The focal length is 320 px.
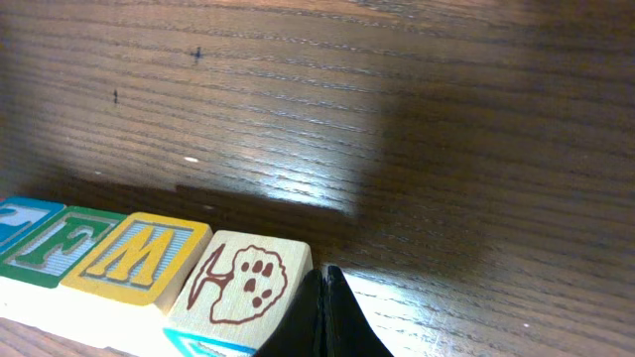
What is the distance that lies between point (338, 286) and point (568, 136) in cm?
6.9

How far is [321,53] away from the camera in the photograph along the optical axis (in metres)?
0.093

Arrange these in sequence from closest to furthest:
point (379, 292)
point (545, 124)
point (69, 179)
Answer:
point (545, 124) < point (379, 292) < point (69, 179)

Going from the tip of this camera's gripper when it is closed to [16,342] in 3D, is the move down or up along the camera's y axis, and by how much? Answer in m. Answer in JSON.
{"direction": "down", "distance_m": 0.047}

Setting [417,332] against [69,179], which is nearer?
[417,332]

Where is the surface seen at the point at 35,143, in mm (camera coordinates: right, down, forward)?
(-115, -14, 131)

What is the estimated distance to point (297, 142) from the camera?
0.329ft

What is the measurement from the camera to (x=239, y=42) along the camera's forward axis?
0.326 feet

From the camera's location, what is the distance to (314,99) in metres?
0.096

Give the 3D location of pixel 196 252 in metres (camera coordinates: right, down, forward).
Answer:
(-0.036, 0.023, 0.098)

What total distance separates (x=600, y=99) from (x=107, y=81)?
0.492ft

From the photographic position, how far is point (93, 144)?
0.402 feet

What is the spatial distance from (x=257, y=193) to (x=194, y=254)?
27 millimetres

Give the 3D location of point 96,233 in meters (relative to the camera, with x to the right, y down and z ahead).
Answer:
(-0.073, 0.019, 0.107)

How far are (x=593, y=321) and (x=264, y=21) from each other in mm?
125

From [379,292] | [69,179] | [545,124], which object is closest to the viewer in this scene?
[545,124]

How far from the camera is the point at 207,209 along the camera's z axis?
0.373ft

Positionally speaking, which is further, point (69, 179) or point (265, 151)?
point (69, 179)

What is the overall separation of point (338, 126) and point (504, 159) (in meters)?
0.046

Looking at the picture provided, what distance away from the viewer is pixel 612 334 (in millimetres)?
86

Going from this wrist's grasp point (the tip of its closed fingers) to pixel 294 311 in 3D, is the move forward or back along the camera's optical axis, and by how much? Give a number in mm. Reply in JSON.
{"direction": "back", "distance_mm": 28}

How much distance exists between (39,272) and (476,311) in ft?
0.437

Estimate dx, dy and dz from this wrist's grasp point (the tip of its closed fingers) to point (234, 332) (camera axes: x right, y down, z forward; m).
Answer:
(-0.020, 0.004, -0.015)

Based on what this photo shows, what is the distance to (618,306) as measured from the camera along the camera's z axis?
0.276 ft

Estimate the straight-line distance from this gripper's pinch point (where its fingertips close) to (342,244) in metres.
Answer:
0.018

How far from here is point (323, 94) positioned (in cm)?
9.5

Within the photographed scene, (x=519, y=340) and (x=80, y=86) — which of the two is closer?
(x=519, y=340)
